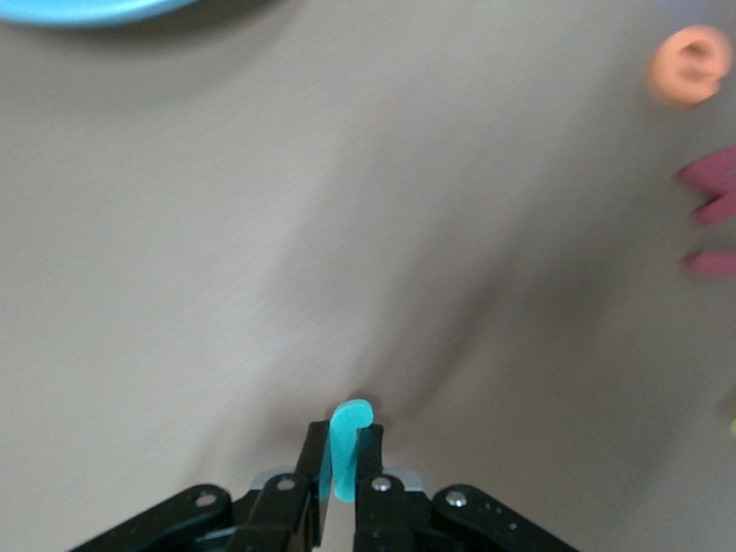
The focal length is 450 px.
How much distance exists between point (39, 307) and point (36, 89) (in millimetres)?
85

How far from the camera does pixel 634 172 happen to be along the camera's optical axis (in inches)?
6.82

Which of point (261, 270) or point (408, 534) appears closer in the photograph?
point (408, 534)

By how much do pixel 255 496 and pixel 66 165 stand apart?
0.475ft

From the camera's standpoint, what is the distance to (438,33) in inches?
6.85

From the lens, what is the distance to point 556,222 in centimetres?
17.3

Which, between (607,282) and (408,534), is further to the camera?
(607,282)

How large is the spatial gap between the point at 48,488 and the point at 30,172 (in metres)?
0.124

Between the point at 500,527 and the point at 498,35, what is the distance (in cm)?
16.9

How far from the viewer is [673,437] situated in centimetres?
17.2

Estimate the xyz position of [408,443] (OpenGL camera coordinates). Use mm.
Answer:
(16, -65, -173)

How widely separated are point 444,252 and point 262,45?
0.107 metres

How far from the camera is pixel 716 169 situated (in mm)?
167

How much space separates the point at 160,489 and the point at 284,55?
0.176 metres

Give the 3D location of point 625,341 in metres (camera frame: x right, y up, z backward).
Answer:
(0.100, -0.026, -0.173)

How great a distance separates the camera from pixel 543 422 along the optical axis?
0.173 m

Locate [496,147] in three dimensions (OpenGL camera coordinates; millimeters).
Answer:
(50, 50, -174)

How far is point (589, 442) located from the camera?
17.3cm

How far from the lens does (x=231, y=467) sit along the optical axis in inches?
6.85

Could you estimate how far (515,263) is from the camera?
173 millimetres
